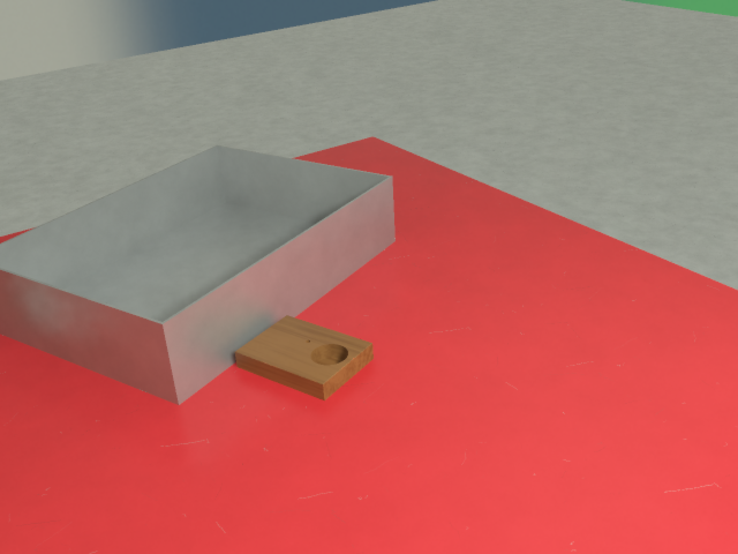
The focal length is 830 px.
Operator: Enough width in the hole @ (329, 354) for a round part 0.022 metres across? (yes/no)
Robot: yes
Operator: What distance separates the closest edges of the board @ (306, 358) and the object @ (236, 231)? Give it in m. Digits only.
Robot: 0.007
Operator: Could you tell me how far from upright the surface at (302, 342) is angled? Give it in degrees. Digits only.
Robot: 89
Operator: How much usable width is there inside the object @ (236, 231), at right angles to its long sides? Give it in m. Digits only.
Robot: 0.277
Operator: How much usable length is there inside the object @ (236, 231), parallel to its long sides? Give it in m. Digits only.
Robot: 0.379
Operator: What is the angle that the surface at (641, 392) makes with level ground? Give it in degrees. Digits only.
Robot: 0
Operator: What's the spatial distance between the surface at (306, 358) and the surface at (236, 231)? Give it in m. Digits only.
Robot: 0.351
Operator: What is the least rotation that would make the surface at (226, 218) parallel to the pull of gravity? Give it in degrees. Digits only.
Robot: 90
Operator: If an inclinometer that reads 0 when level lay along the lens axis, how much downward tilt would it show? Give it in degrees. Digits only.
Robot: 28
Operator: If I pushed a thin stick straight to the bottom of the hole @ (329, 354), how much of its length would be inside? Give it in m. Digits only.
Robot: 0.016
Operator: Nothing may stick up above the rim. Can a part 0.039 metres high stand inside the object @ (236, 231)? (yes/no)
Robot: yes
